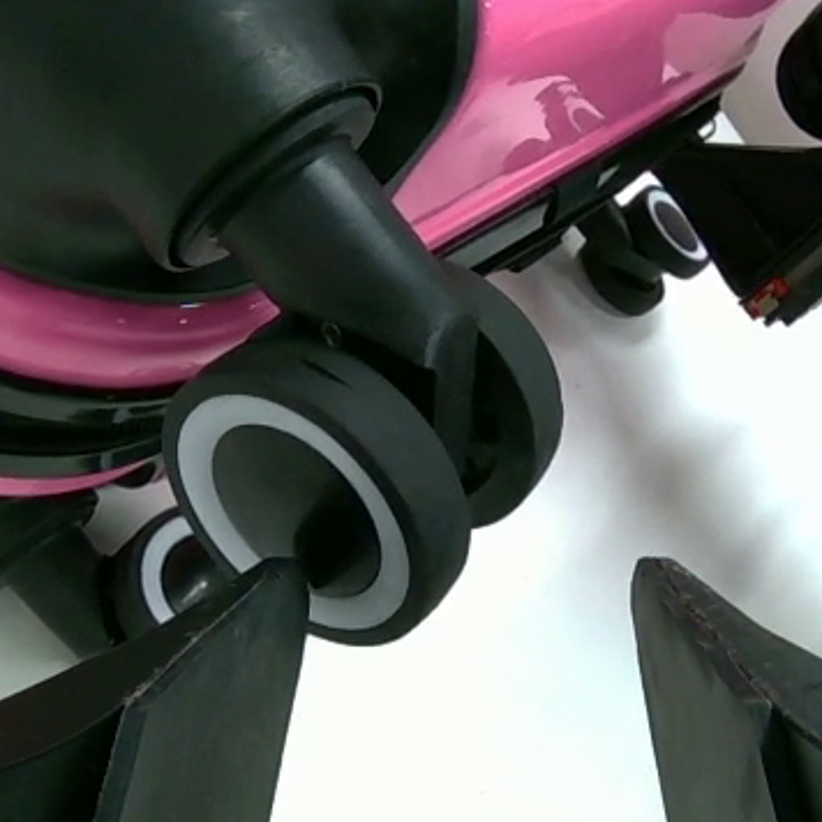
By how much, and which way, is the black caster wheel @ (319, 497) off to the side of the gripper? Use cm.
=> Laterally, the black caster wheel @ (319, 497) lies away from the gripper tips by 2.4 cm to the left.
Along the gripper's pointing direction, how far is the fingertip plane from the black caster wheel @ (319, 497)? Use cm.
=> The axial distance from the jaws to the black caster wheel @ (319, 497) is 1.1 cm.
